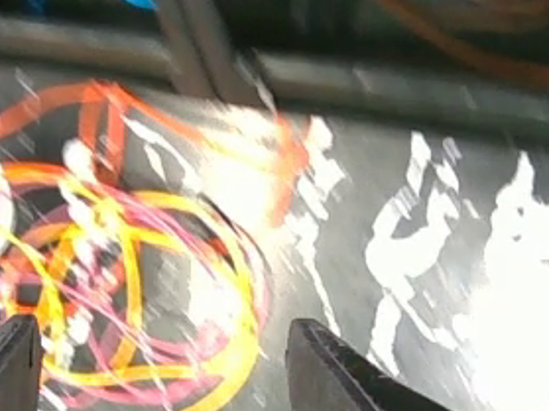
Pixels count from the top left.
Prompt: What's the camera depth reading for point (x=317, y=65) in mm?
Response: Around 226 mm.

Prompt: So how far away from us is point (x=331, y=132) in this picture in mm?
Response: Around 278 mm.

Prompt: depth from camera for point (x=433, y=260)
Report lengths in mm.
Response: Around 277 mm.

Prompt: Range to point (x=182, y=148) in mm?
Response: Around 298 mm.

